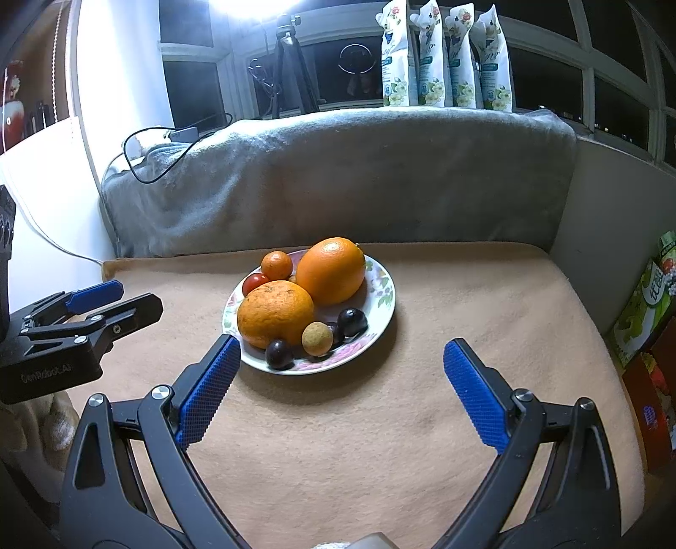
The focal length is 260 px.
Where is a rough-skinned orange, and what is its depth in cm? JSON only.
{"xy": [275, 313], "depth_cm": 20.8}
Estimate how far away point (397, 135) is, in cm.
25.7
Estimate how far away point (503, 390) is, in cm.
6.7
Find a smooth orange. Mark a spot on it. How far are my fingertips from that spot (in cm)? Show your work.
Where the fingertips would meet: at (341, 339), depth ≈ 12.9 cm
Smooth orange: at (331, 270), depth ≈ 24.6 cm
Ahead = object depth - fingertip depth = 24.6 - 12.9 = 11.7 cm
Right of the fingertips ≈ -0.9 cm
Down from the fingertips ≈ -3.3 cm
Straight-line distance = √(ahead² + right² + down²) = √(11.7² + (-0.9)² + (-3.3)²) = 12.2 cm
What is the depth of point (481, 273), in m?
0.280
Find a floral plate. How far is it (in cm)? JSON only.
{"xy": [387, 296], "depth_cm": 24.8}
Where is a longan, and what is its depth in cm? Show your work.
Pixel: (317, 338)
Opposite edges: (317, 322), (317, 357)
Size in the image = 357 - 322 = 35 px
Physical size ≈ 2.9 cm
Distance from the camera = focal length · physical size / size in the image = 260 · 2.9 / 35 = 21.5 cm
